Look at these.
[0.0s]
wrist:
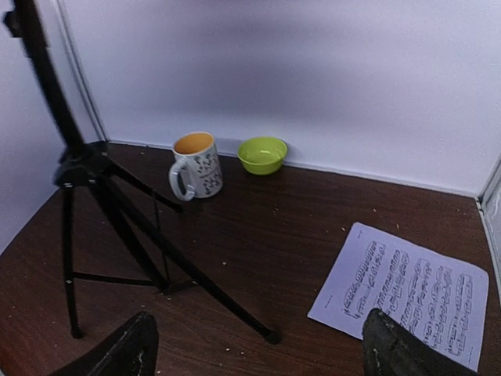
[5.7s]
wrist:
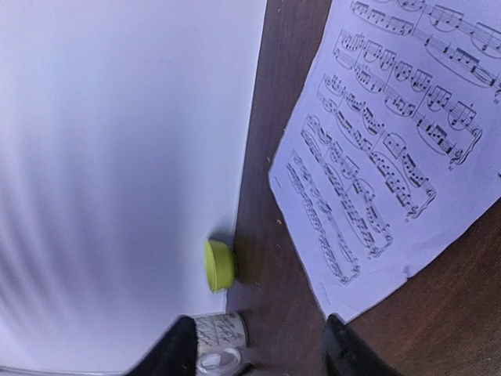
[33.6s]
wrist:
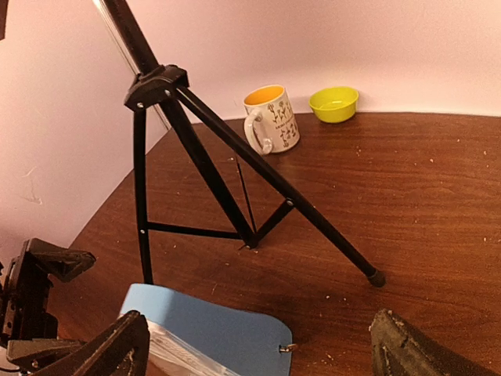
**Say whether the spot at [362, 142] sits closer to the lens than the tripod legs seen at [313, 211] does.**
no

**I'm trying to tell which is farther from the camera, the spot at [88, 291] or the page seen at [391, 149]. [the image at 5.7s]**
spot at [88, 291]

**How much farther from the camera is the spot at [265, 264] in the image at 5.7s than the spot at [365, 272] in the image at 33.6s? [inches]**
4.2

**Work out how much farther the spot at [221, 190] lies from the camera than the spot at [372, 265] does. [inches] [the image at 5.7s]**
12.9

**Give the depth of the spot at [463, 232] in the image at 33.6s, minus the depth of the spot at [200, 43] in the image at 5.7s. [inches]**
-3.8

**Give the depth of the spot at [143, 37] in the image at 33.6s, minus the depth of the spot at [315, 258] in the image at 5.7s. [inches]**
-2.3

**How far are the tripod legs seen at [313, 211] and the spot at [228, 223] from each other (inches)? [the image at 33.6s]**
9.0

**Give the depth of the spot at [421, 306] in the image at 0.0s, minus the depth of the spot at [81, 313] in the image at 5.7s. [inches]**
-8.3

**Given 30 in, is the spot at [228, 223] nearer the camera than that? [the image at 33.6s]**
yes

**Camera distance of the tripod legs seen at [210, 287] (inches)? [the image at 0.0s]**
10.9

